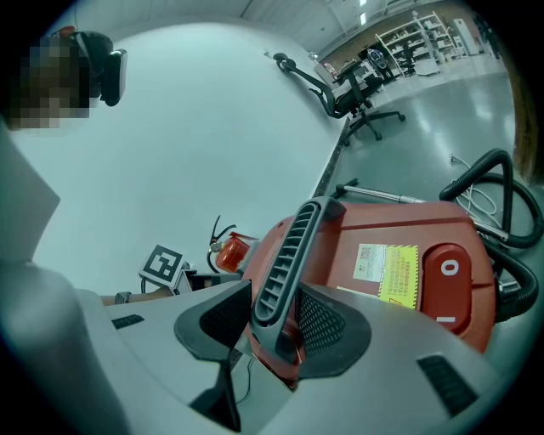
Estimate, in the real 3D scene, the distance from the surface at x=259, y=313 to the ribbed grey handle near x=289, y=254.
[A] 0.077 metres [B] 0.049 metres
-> B
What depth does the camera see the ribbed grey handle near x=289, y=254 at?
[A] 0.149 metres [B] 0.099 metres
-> B
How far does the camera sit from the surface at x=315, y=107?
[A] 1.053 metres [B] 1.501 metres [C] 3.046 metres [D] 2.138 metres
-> A
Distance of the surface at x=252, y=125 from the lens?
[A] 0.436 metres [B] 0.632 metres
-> B
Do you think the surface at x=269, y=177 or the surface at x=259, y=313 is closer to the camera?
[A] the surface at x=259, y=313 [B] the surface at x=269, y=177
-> A
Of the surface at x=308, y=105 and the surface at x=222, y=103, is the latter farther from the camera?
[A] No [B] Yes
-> A
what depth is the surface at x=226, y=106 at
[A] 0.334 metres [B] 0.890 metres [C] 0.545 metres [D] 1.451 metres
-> C
